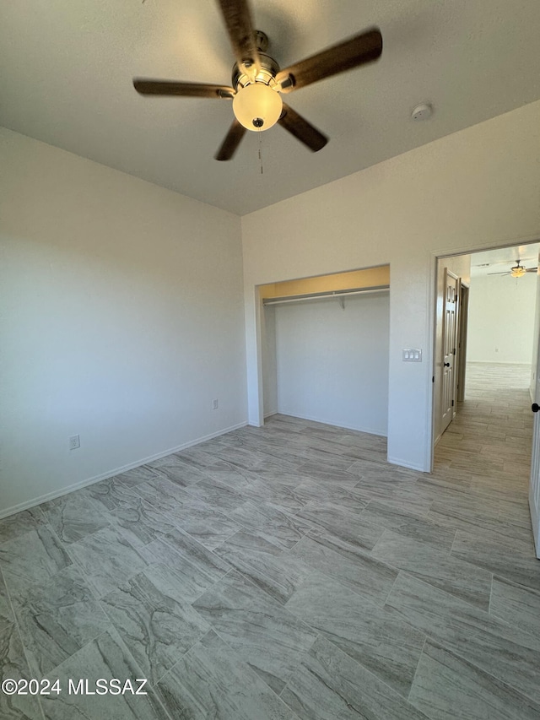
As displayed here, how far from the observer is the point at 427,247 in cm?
266

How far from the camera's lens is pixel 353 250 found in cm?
311

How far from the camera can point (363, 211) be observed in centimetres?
300

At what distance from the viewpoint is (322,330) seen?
432 cm

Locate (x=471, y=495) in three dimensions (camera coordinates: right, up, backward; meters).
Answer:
(1.71, -1.16, -2.44)

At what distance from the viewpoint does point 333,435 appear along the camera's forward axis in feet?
12.9

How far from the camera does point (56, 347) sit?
2.54 metres

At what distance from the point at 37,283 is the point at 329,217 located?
2.93m

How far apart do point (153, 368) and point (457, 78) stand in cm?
348

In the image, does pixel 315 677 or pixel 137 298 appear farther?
pixel 137 298

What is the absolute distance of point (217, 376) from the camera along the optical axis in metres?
3.96

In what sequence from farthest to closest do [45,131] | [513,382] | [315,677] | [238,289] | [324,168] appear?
1. [513,382]
2. [238,289]
3. [324,168]
4. [45,131]
5. [315,677]

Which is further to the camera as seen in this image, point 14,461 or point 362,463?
point 362,463

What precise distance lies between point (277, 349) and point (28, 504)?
3.59 meters

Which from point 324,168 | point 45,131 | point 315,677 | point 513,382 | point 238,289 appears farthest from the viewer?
point 513,382

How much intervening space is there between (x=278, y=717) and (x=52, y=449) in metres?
2.52

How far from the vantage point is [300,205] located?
11.4ft

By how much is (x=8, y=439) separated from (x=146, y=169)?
9.00 ft

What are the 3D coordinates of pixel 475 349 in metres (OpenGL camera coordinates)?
(6.99, 0.37, -9.74)

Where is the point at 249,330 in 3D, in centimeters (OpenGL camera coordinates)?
(-31, 44, -428)

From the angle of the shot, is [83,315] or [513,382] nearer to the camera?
[83,315]

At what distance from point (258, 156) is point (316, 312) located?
222 centimetres

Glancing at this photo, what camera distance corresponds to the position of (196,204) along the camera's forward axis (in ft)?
11.7
